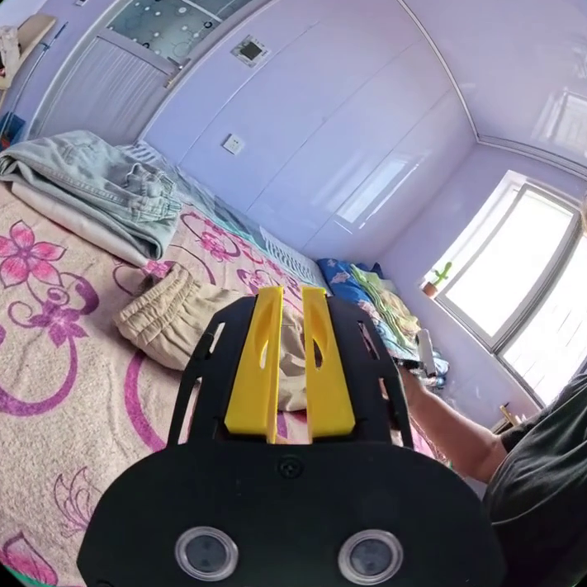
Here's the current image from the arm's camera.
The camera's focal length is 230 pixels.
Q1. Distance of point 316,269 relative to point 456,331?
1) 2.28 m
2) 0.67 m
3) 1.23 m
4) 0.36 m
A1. 3)

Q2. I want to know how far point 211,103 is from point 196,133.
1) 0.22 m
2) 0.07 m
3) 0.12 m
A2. 1)

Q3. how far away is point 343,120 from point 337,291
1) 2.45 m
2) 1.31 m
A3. 2)

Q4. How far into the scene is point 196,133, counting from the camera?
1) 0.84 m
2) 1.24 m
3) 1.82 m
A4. 2)

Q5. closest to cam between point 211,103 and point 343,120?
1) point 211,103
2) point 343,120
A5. 1)

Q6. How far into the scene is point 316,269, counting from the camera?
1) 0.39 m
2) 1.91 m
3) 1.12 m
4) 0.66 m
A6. 2)

